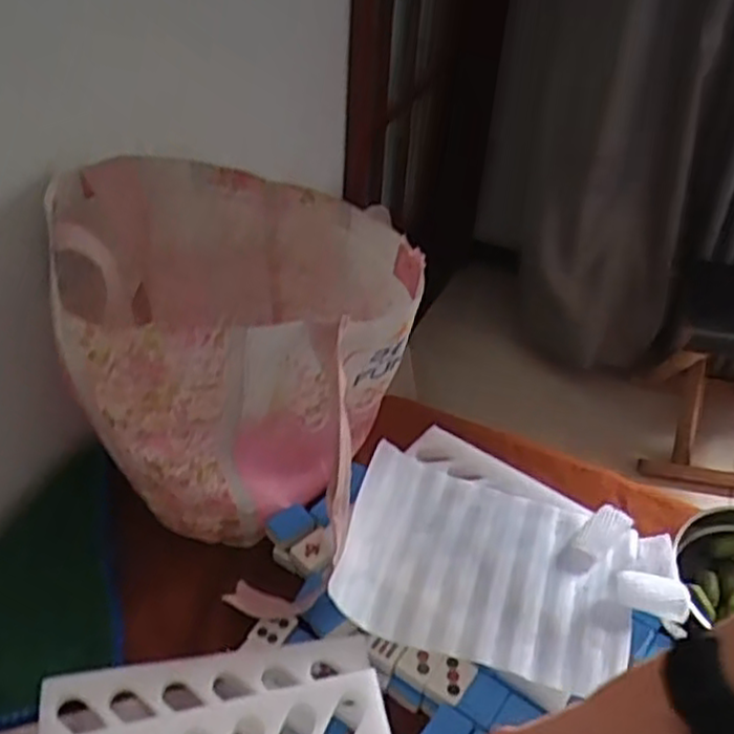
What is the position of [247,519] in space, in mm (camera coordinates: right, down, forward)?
(-119, 152, 766)

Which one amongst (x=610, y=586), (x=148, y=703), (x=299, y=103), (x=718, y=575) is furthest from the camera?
(x=299, y=103)

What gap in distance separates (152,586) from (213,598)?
0.06 m

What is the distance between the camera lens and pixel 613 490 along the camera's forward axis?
2.918ft

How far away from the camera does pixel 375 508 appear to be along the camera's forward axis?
2.430ft

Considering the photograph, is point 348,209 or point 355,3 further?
point 355,3

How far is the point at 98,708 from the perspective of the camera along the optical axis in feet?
2.00

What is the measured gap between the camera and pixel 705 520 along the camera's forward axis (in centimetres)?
83.2

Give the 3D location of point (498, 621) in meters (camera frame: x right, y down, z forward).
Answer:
(0.115, 0.222, 0.671)

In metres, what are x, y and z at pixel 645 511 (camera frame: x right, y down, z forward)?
(0.315, 0.163, 0.869)

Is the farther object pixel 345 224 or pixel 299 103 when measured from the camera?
pixel 299 103

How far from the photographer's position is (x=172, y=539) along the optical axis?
77.2cm

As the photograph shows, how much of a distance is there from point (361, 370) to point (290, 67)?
1.588 ft

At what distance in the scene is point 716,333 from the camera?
1535 mm

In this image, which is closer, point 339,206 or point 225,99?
point 339,206

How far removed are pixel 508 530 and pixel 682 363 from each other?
1.30 meters

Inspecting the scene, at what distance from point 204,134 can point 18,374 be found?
59.5cm

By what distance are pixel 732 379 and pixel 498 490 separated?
56.16 inches

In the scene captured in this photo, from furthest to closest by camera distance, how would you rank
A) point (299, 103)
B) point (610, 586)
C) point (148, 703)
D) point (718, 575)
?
1. point (299, 103)
2. point (718, 575)
3. point (610, 586)
4. point (148, 703)

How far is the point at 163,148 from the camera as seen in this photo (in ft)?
4.24

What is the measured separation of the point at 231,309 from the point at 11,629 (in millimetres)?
364

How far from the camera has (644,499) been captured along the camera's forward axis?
0.88 metres

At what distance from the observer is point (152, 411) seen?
2.059 feet
